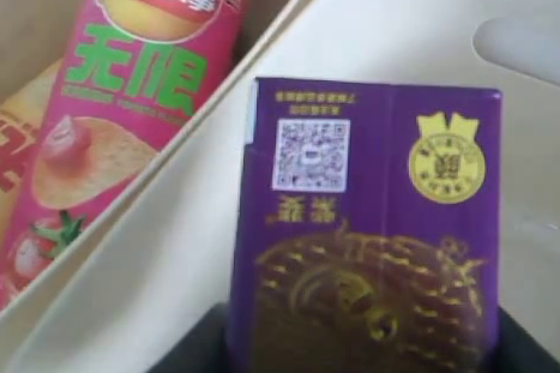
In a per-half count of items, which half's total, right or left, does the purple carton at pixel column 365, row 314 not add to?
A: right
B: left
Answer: B: left
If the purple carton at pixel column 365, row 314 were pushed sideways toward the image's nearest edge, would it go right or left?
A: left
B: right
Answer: B: right
